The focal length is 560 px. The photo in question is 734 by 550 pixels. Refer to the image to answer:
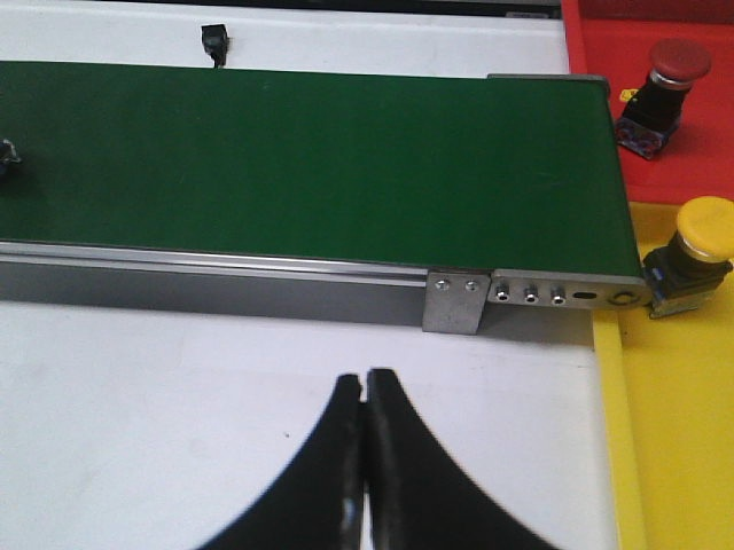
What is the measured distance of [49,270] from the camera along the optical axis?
0.326 metres

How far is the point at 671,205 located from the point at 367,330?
0.203 m

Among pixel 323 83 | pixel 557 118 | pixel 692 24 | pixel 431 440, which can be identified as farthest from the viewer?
pixel 692 24

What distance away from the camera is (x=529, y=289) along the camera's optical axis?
0.288m

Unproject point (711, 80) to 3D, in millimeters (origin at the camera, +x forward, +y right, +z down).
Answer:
(449, 270, -144)

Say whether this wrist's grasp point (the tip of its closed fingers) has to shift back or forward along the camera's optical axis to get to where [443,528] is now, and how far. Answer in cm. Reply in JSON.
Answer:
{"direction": "back", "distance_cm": 5.3}

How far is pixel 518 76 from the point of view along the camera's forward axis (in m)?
0.364

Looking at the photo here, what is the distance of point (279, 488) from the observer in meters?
0.074

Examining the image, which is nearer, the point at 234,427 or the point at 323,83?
the point at 234,427

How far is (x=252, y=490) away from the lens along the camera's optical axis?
30.0cm

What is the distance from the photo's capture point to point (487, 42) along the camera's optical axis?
491mm

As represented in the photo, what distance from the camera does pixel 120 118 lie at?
356 millimetres

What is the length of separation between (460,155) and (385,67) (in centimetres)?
18.4

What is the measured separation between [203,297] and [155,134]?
10.5cm

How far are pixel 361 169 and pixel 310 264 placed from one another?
0.227 feet

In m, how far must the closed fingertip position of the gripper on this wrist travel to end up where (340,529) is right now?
0.054

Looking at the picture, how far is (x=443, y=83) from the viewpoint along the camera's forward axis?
36.4 cm

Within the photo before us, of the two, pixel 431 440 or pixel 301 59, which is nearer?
pixel 431 440

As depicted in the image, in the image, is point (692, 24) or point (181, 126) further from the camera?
point (692, 24)

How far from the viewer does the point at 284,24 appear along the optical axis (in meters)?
0.510

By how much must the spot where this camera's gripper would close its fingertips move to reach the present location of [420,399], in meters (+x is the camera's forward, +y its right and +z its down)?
(0.206, 0.028, 0.047)

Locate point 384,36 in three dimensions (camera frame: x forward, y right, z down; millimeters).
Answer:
(498, 12, -200)

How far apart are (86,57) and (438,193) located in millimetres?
361

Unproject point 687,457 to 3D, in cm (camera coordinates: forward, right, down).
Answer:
(29.9, 16.7, 10.3)

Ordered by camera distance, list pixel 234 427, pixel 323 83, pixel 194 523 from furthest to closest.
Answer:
pixel 323 83, pixel 234 427, pixel 194 523

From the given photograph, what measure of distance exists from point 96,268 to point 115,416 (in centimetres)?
8.5

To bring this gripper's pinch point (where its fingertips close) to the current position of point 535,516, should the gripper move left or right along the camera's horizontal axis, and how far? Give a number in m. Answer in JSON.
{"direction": "right", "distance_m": 0.083}
